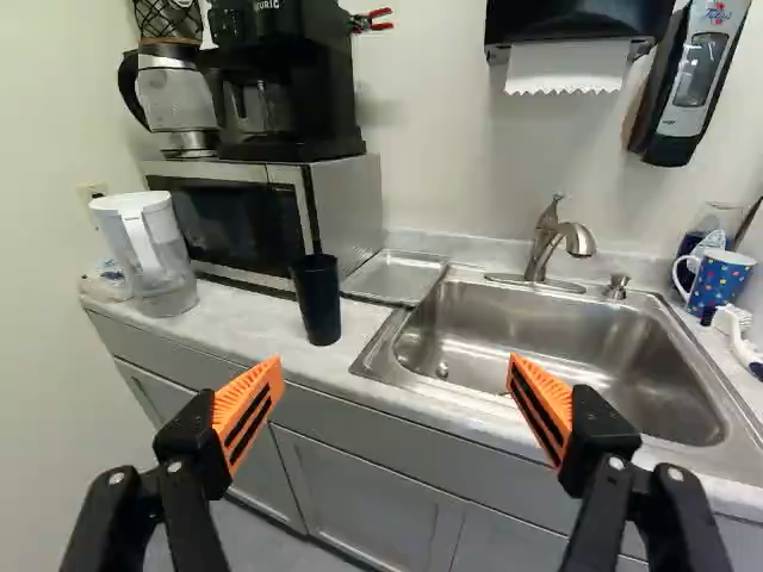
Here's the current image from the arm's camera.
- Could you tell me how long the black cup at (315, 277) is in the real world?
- 183 millimeters
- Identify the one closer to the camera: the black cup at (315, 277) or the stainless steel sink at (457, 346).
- the black cup
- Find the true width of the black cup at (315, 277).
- 72 millimeters
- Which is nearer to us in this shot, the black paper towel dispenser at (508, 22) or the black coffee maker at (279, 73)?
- the black paper towel dispenser
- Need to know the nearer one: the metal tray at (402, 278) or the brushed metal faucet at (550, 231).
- the brushed metal faucet
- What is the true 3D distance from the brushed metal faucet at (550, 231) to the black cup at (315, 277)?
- 589 millimeters
